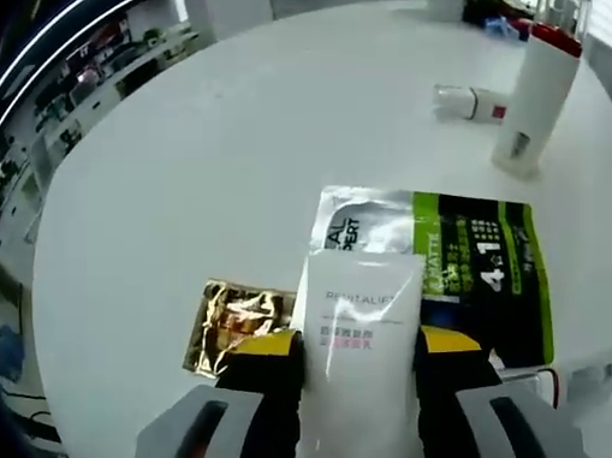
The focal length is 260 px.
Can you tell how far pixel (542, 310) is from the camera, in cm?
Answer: 9.8
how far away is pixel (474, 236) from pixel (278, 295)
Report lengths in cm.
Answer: 12.8
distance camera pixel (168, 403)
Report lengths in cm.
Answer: 12.0
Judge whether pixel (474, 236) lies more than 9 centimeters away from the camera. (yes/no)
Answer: yes
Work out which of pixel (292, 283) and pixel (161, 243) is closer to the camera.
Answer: pixel (292, 283)
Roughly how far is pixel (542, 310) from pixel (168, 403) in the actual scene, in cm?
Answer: 24.4
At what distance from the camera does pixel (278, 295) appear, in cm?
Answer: 14.8
